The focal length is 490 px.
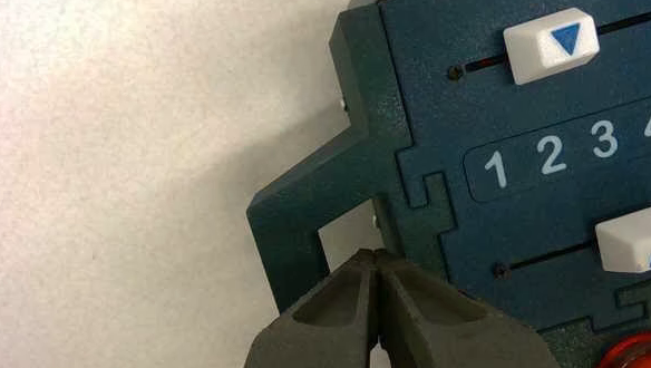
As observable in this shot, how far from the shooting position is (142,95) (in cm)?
20.3

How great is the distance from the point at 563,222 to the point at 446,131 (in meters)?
0.043

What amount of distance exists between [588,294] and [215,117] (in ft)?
0.501

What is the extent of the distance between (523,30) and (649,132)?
0.160 ft

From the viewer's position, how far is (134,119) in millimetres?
205

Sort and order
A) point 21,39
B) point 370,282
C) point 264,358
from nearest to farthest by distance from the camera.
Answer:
1. point 264,358
2. point 370,282
3. point 21,39

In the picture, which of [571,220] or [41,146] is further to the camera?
[41,146]

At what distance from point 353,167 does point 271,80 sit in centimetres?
9.0

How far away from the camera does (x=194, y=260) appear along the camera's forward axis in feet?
0.718

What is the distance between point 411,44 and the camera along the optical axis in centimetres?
12.2

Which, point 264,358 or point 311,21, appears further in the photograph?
point 311,21

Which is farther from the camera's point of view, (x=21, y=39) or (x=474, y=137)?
(x=21, y=39)

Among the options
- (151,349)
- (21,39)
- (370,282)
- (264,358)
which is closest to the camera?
(264,358)

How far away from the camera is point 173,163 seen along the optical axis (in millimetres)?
209

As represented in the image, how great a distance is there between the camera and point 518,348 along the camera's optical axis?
77mm

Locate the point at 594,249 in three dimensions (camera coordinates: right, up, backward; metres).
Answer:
(0.077, -0.019, -0.134)

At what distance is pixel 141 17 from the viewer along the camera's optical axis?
197 mm

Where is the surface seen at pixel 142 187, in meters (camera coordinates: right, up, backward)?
(-0.079, -0.002, -0.211)

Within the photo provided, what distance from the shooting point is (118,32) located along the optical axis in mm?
198

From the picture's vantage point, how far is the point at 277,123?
8.14 inches

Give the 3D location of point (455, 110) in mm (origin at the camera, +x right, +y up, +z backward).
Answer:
(34, 19, -126)

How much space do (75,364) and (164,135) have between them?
0.118 m

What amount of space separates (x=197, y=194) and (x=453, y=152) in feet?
0.407
